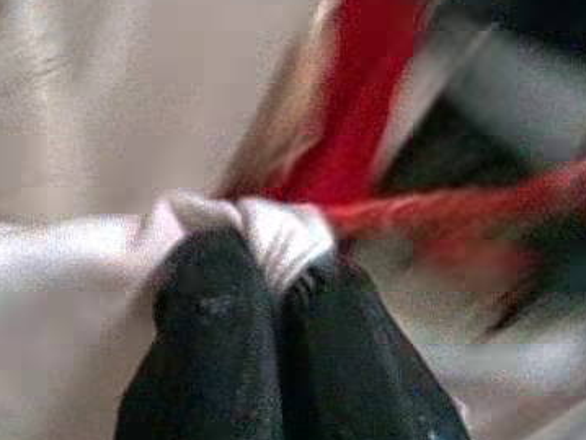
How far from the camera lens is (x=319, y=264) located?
88 mm

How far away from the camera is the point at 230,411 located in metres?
0.062

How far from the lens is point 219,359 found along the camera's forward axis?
0.219 feet

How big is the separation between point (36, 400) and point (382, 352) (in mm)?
59

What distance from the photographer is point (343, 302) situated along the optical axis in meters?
0.079

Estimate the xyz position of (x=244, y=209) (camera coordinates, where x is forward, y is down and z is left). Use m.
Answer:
(0.096, -0.001, 0.007)

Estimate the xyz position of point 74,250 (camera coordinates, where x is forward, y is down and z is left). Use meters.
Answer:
(0.096, 0.005, 0.032)

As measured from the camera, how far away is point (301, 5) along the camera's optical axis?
0.605 metres

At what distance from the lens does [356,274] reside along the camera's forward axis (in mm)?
86

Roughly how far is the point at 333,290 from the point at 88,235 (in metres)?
0.039

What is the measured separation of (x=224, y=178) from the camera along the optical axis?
2.304ft

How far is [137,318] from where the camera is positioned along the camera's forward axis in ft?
0.319

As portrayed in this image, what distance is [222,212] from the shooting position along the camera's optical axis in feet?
0.317

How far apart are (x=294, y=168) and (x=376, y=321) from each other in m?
0.671

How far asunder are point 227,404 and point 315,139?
0.694 metres

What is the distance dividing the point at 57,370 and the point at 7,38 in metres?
0.447

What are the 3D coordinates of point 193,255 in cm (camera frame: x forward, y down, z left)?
(8.3, 0.4, 1.2)
